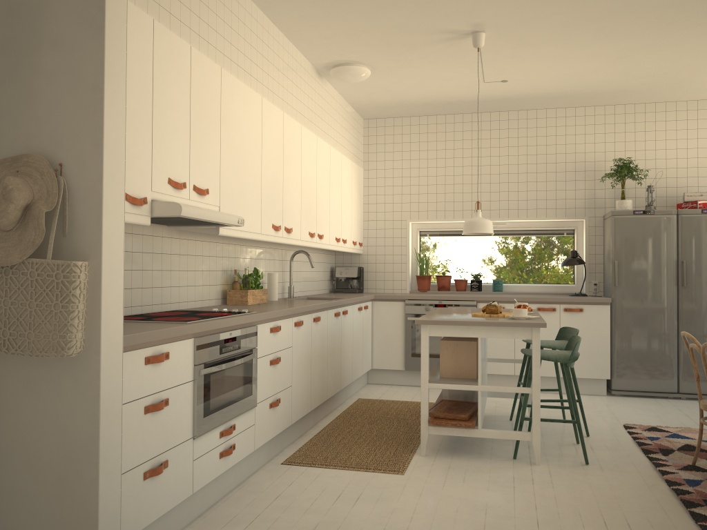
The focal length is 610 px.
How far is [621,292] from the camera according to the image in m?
5.76

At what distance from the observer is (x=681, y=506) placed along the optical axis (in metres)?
3.05

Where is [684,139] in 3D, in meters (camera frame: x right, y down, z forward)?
(3.32, -1.22, 6.13)

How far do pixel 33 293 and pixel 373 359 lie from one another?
4553 mm

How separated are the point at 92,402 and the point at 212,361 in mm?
877

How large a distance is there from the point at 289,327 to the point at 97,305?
1967mm

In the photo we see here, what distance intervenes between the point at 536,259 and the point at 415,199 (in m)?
1.47

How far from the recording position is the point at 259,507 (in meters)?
3.01

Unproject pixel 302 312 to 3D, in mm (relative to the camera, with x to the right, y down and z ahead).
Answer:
(-349, 361, 4216)

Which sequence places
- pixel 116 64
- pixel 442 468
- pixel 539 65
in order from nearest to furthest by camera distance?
pixel 116 64 < pixel 442 468 < pixel 539 65

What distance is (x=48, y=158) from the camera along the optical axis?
209 centimetres

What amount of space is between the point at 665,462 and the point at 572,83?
3.42 metres

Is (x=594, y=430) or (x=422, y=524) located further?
(x=594, y=430)

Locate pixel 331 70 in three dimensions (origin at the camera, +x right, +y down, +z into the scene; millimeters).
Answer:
(-183, -1604, 5155)

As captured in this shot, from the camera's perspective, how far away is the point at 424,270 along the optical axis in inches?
266

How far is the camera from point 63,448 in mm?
2056

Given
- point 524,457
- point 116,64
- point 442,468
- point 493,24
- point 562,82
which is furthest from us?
point 562,82

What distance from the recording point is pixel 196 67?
3209mm

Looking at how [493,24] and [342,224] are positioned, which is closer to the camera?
[493,24]

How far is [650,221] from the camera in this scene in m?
5.71

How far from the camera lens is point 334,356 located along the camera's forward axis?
16.2ft

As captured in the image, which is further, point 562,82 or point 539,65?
point 562,82

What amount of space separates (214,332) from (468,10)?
269 cm
